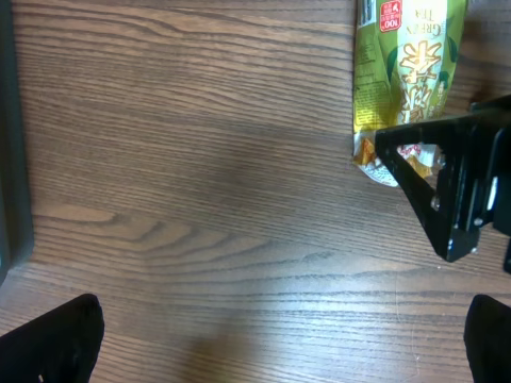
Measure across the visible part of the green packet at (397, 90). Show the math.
Real span ≈ 6.1 cm
Edge pixels: (353, 88), (446, 94)
Span in pixels = √((446 - 353)² + (94 - 88)²) = 93 px
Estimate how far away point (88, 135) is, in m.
0.284
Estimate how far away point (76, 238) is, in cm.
31.0
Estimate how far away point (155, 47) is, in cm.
25.8
